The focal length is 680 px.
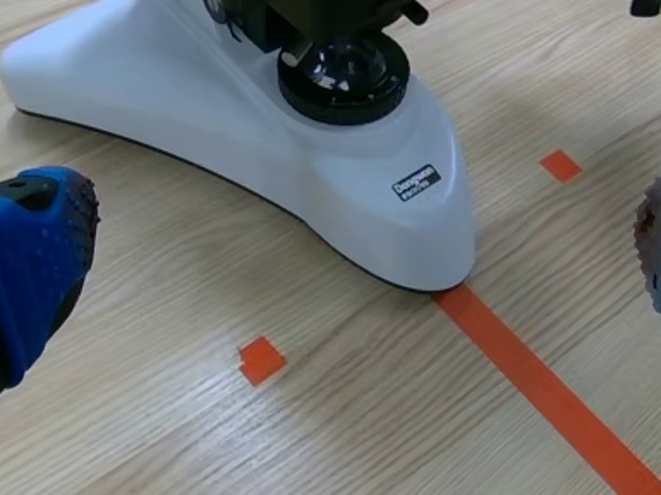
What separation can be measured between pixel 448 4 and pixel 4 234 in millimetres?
459

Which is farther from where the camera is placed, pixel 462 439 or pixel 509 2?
pixel 509 2

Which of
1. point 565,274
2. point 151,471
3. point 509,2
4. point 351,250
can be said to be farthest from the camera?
point 509,2

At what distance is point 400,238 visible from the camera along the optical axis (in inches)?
12.44

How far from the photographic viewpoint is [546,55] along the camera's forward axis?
461 millimetres

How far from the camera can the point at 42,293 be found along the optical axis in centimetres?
9.9

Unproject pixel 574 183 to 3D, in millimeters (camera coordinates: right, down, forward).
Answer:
(142, -38, 396)

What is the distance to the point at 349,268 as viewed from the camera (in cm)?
35.7

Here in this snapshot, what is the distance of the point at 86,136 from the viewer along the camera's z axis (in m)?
0.402

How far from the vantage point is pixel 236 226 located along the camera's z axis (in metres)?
0.369

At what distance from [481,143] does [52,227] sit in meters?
0.346

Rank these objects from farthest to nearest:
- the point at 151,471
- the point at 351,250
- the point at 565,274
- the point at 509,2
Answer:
the point at 509,2 → the point at 565,274 → the point at 351,250 → the point at 151,471

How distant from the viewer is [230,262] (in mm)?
356

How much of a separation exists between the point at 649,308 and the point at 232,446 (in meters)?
0.219

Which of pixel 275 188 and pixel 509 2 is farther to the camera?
pixel 509 2

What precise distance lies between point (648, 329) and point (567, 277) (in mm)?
45

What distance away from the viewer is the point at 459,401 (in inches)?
12.55

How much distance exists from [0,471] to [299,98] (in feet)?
0.691

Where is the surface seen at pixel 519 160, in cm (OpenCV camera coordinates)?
(11.3, -5.2, 40.6)

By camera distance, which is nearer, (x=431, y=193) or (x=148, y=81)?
(x=431, y=193)

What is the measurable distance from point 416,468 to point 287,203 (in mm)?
141

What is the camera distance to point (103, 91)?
364 mm

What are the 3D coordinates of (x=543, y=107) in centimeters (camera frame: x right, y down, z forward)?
(13.6, -9.0, 43.2)
